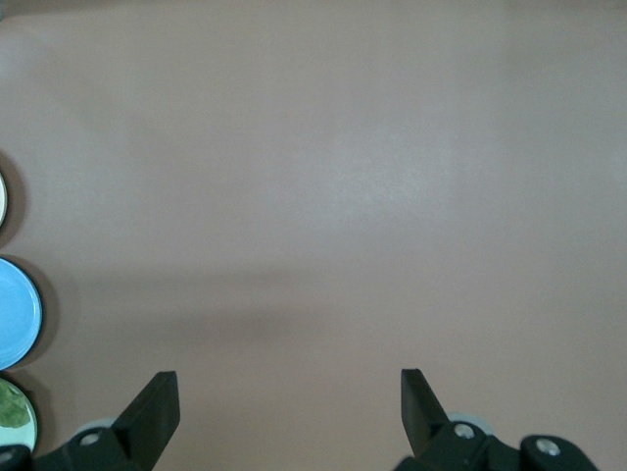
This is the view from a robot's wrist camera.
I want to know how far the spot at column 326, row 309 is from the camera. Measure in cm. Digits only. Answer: 64.7
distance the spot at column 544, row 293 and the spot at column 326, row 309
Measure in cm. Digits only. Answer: 37.2
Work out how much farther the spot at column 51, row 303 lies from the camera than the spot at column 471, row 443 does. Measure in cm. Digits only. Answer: 55.4
